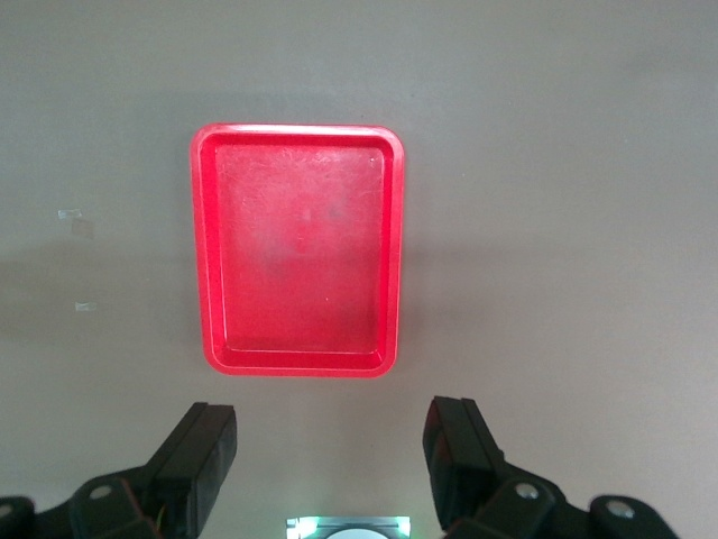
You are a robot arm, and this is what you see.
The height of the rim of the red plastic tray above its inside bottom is 3 cm.
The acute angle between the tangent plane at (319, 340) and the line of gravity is 90°.
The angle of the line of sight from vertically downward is 13°.
